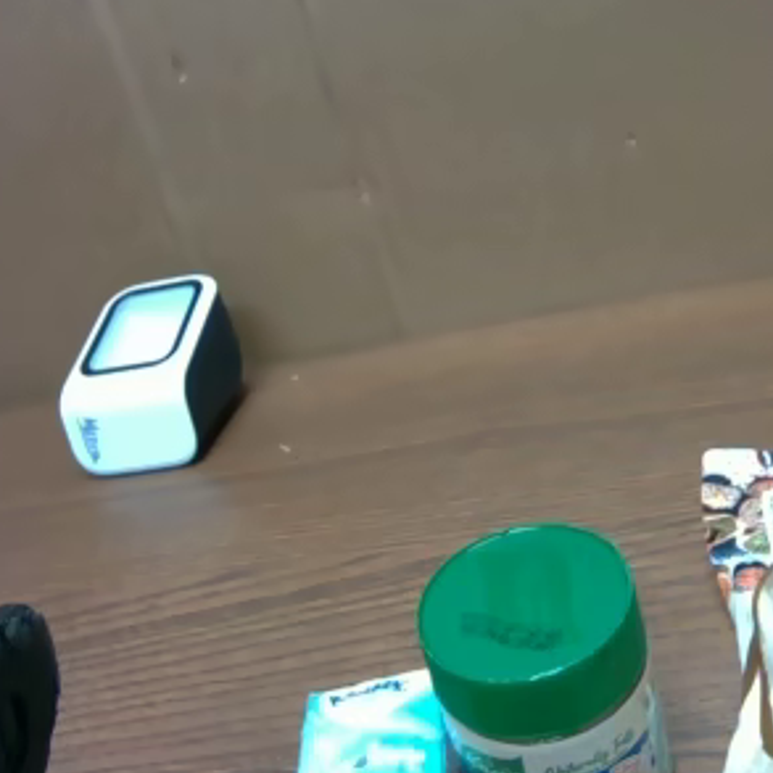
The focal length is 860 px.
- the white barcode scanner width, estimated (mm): 116
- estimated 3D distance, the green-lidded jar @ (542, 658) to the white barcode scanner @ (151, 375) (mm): 390
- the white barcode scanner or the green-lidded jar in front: green-lidded jar
